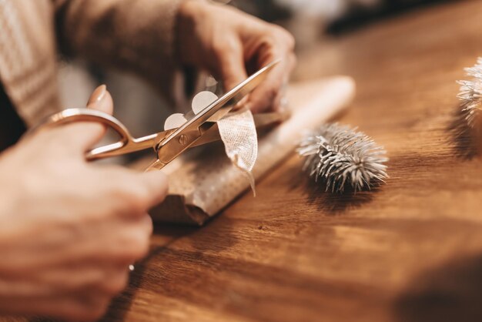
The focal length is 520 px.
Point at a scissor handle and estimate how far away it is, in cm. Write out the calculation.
Location: (98, 119)
Opposite edges: (58, 112), (141, 149)
Size in pixels = √((141 − 58)² + (149 − 112)²) = 91 px
Actual size ≈ 6.0 cm
Depth = focal length × actual size / size in pixels = 520 × 6.0 / 91 = 34.3 cm
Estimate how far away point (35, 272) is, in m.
0.29
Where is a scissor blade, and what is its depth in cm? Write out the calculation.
Location: (204, 116)
Opposite edges: (159, 158), (278, 61)
Size in pixels = √((278 − 159)² + (158 − 61)²) = 154 px
Actual size ≈ 11.7 cm
Depth = focal length × actual size / size in pixels = 520 × 11.7 / 154 = 39.5 cm
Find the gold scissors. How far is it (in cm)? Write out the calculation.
Location: (170, 137)
Opposite edges: (43, 123), (281, 114)
Size in pixels = √((281 − 43)² + (123 − 114)²) = 238 px
Actual size ≈ 18.1 cm
Depth = focal length × actual size / size in pixels = 520 × 18.1 / 238 = 39.5 cm
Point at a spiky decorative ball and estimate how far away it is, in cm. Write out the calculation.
Location: (343, 159)
Opposite edges: (300, 145), (386, 172)
Size in pixels = √((386 − 300)² + (172 − 145)²) = 90 px
Actual size ≈ 6.9 cm
Depth = focal length × actual size / size in pixels = 520 × 6.9 / 90 = 39.9 cm
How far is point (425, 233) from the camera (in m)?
0.32
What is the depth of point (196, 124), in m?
0.40
